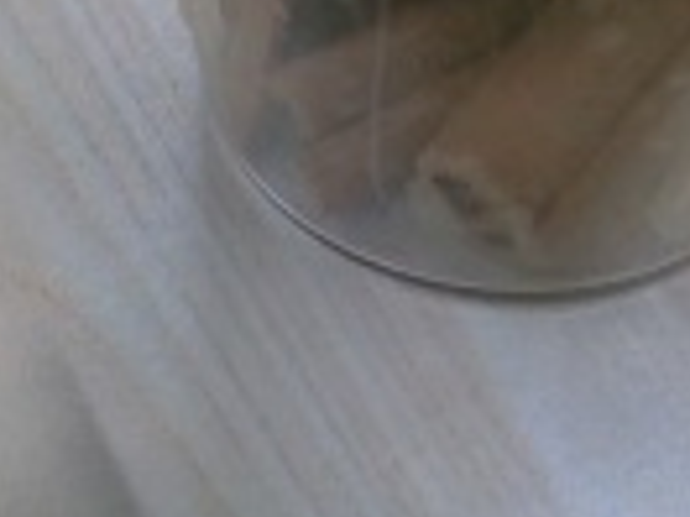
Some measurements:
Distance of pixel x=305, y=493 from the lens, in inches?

About 3.9 inches

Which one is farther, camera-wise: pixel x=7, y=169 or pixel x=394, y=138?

Pixel x=7, y=169

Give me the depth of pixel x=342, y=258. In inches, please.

About 4.4 inches

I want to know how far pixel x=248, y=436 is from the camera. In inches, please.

About 4.0 inches

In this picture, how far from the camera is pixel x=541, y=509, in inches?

About 3.9 inches

